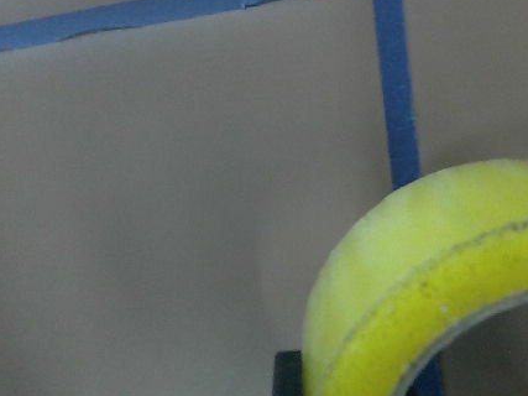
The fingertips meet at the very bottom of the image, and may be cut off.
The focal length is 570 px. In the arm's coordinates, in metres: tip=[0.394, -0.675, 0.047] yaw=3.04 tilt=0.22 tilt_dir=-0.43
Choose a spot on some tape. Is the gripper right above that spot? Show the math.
Tape: pixel (481, 239)
Spot straight below the gripper: (339, 391)
Offset right in the picture ~ 0.033 m
Offset up in the picture ~ 0.049 m
Picture right, in the arm's axes = (cos(yaw), sin(yaw)) = (cos(3.04), sin(3.04)) = (-0.995, 0.101)
Picture up, in the arm's axes = (-sin(yaw), cos(yaw)) = (-0.101, -0.995)
Move = offset right * picture right + offset up * picture up = 0.033 * (-0.995, 0.101) + 0.049 * (-0.101, -0.995) = (-0.038, -0.045) m
Goal = tip + move = (0.394, -0.675) + (-0.038, -0.045) = (0.356, -0.720) m
Distance to move = sqrt((-0.038)**2 + (-0.045)**2) = 0.059 m
Lined up (within 0.02 m)? 0.059 >= 0.02, so no
